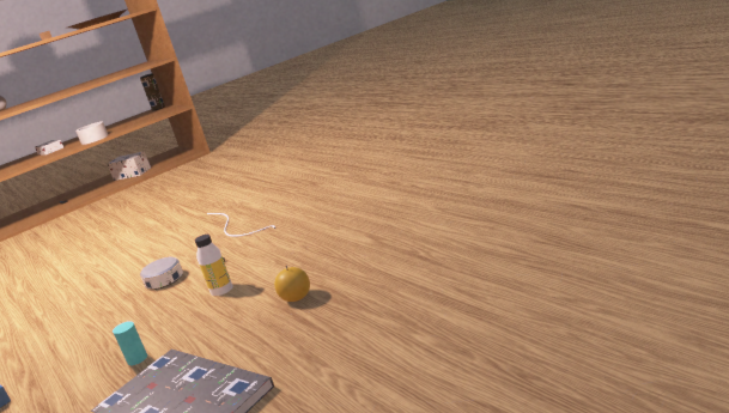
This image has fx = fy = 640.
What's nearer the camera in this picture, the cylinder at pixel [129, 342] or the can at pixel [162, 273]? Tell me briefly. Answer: Closer: the cylinder
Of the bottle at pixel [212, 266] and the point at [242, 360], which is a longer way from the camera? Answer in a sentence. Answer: I think the bottle at pixel [212, 266].
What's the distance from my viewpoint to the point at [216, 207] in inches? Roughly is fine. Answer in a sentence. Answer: The camera is 67 inches from the point at [216, 207].
